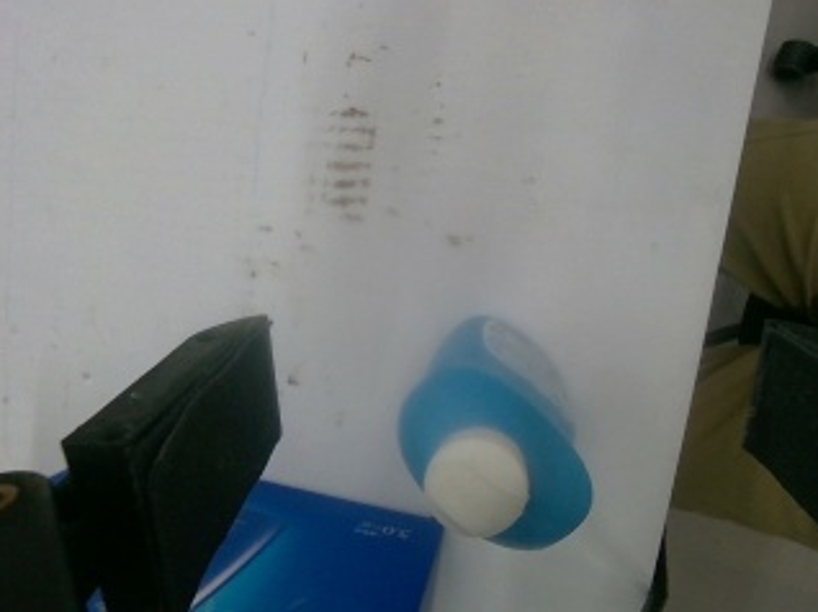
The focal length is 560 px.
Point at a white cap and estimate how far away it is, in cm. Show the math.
Position in the image: (477, 474)
Edge pixels: (477, 430), (477, 536)
Size in the image = 536 - 430 = 106 px
Actual size ~ 3.2 cm
Depth = focal length * actual size / size in the image = 560 * 3.2 / 106 = 16.9 cm
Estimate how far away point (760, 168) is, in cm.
45.2
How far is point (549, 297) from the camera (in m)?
0.355
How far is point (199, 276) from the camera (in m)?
0.380
